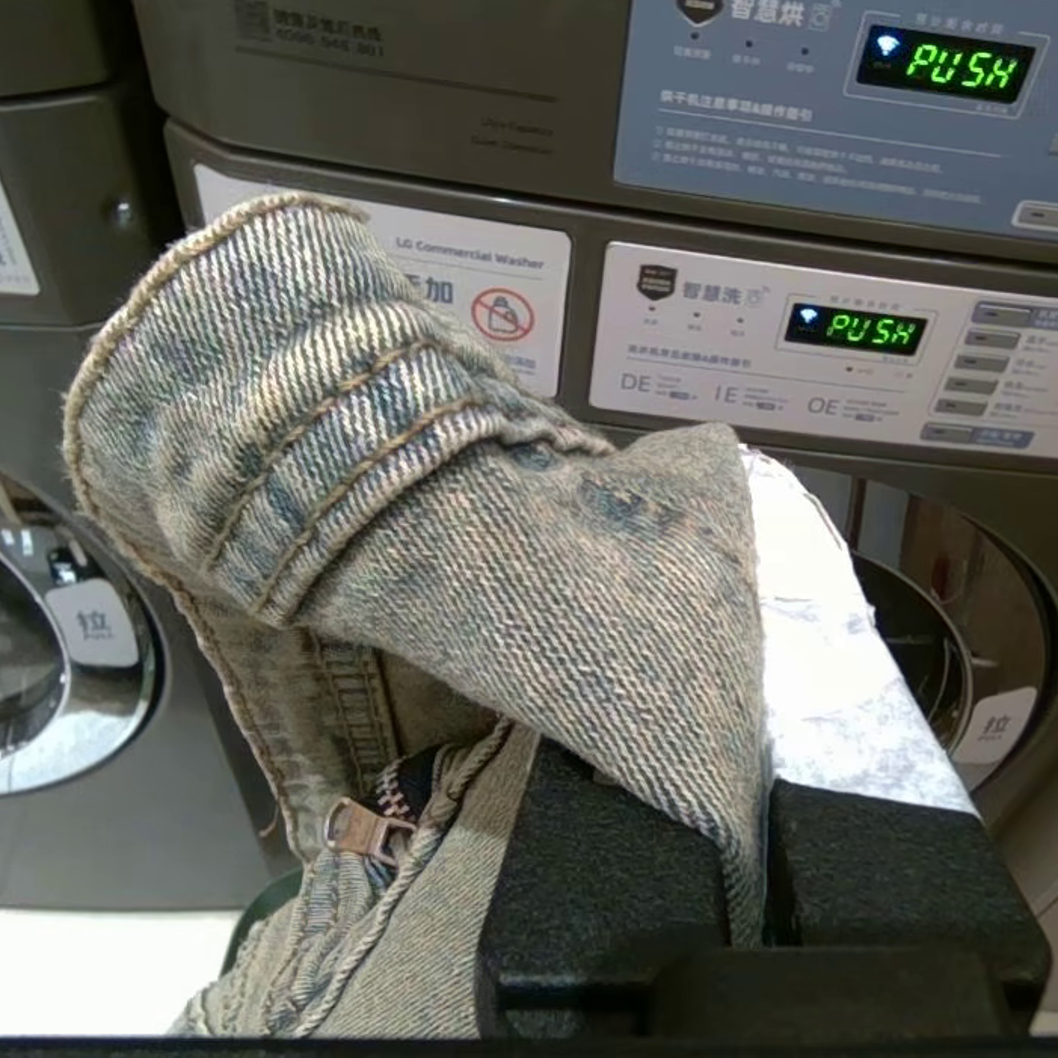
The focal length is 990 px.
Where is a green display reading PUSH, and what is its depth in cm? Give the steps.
Pixel: (913, 59)
Endpoints: (862, 53), (1026, 76)
Apparent size = sqrt((1026 - 862)^2 + (76 - 53)^2) = 166 px
Real size: about 7.0 cm
Distance = focal length * real size / apparent size = 990 * 7.0 / 166 = 41.7 cm
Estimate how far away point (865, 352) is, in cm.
51.8
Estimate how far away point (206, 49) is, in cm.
43.3
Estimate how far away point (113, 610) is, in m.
0.754
